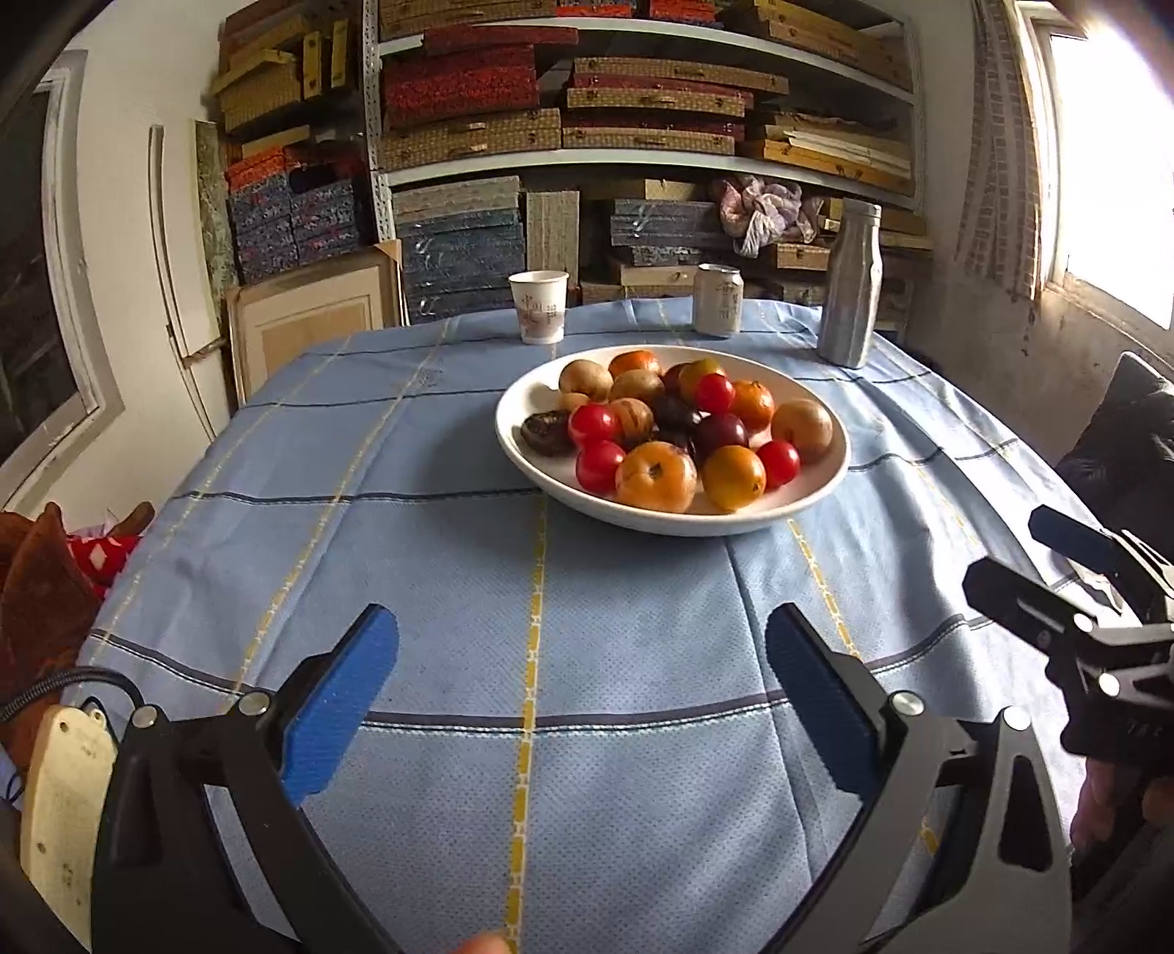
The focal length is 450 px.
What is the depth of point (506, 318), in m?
0.597
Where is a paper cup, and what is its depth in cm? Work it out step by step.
Location: (540, 307)
Edge pixels: (514, 307), (565, 307)
Apparent span = 565 - 514 = 51 px
Physical span ≈ 6.1 cm
Depth = focal length · physical span / apparent span = 450 · 6.1 / 51 = 53.8 cm
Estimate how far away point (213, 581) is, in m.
0.225
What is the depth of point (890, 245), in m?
1.121
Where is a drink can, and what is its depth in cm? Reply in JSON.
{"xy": [717, 299], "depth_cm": 51.3}
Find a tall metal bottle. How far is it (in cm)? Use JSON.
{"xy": [852, 283], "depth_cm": 42.6}
